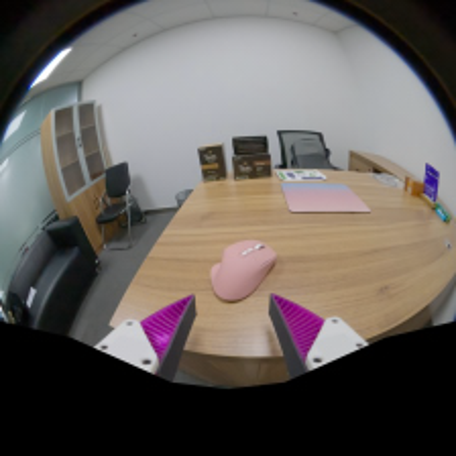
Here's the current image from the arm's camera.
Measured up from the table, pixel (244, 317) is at 0 centimetres.
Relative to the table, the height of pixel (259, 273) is 2 centimetres.
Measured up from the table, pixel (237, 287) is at 2 centimetres.
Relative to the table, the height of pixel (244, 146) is 13 centimetres.
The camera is 23 centimetres above the table.
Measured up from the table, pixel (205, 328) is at 0 centimetres.
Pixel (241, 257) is 4 centimetres above the table.
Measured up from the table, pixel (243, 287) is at 2 centimetres.
